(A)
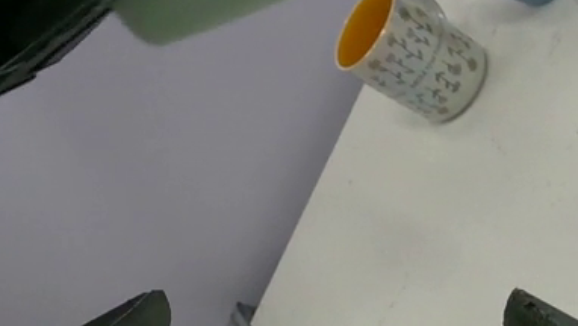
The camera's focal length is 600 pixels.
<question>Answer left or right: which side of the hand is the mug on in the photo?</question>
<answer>Right.</answer>
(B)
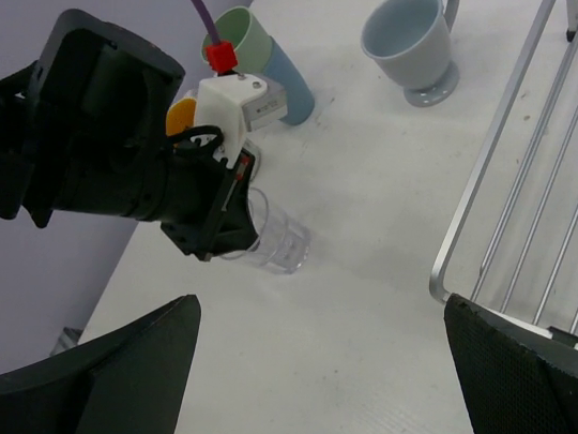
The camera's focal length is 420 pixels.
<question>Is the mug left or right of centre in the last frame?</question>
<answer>Right.</answer>
